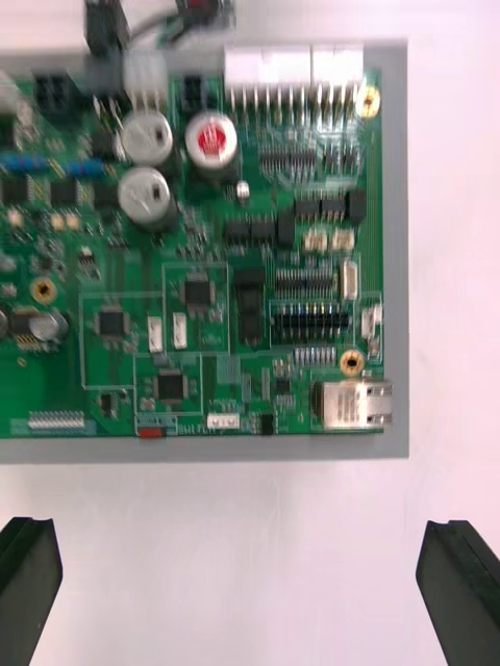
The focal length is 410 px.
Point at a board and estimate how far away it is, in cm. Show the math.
Pixel: (273, 289)
Edges: (187, 81), (196, 434)
Span in pixels = sqrt((196 - 187)**2 + (434 - 81)**2) = 353 px
Actual span ~ 13.3 cm
Distance = focal length * actual span / span in pixels = 410 * 13.3 / 353 = 15.4 cm
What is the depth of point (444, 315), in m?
0.303
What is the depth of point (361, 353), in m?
0.159
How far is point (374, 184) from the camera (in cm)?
15.5
